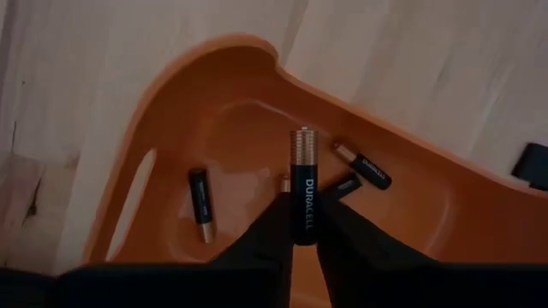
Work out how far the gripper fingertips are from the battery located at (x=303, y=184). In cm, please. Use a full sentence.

The battery located at (x=303, y=184) sits 2.4 centimeters from the gripper's fingertips.

